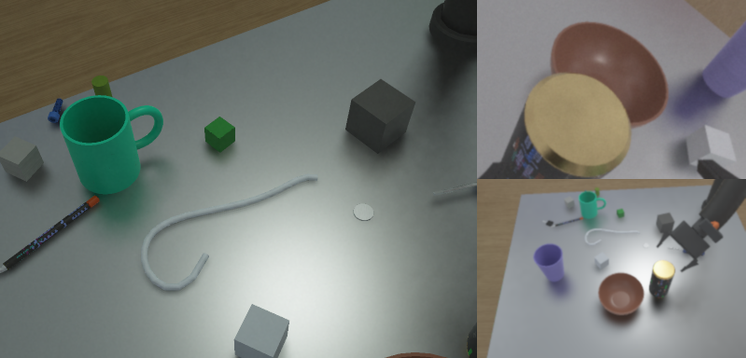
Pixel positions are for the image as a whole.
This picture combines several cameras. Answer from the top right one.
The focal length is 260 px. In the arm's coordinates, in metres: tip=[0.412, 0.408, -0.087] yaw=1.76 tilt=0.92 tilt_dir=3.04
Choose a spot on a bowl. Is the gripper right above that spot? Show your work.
Bowl: at (614, 67)
Where the gripper would land if lowered vertically: (596, 172)
Offset right in the picture ~ 0.085 m
Offset up in the picture ~ 0.180 m
Picture right, in the arm's axes = (cos(yaw), sin(yaw)) = (cos(1.76), sin(1.76)) = (-0.188, 0.982)
Picture up, in the arm's axes = (-sin(yaw), cos(yaw)) = (-0.982, -0.188)
Move = offset right * picture right + offset up * picture up = 0.085 * (-0.188, 0.982) + 0.180 * (-0.982, -0.188) = (-0.193, 0.050) m
New position = tip + move = (0.412, 0.408) + (-0.193, 0.050) = (0.219, 0.458) m
Length of the move = sqrt((-0.193)**2 + 0.050**2) = 0.199 m
Lined up (within 0.02 m)? 0.199 >= 0.02, so no
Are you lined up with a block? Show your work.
Block: at (710, 146)
Where the gripper would land if lowered vertically: (596, 172)
Offset right in the picture ~ 0.182 m
Offset up in the picture ~ 0.073 m
Picture right, in the arm's axes = (cos(yaw), sin(yaw)) = (cos(1.76), sin(1.76)) = (-0.188, 0.982)
Picture up, in the arm's axes = (-sin(yaw), cos(yaw)) = (-0.982, -0.188)
Move = offset right * picture right + offset up * picture up = 0.182 * (-0.188, 0.982) + 0.073 * (-0.982, -0.188) = (-0.106, 0.165) m
New position = tip + move = (0.412, 0.408) + (-0.106, 0.165) = (0.306, 0.573) m
Length of the move = sqrt((-0.106)**2 + 0.165**2) = 0.196 m
Lined up (within 0.02 m)? 0.196 >= 0.02, so no
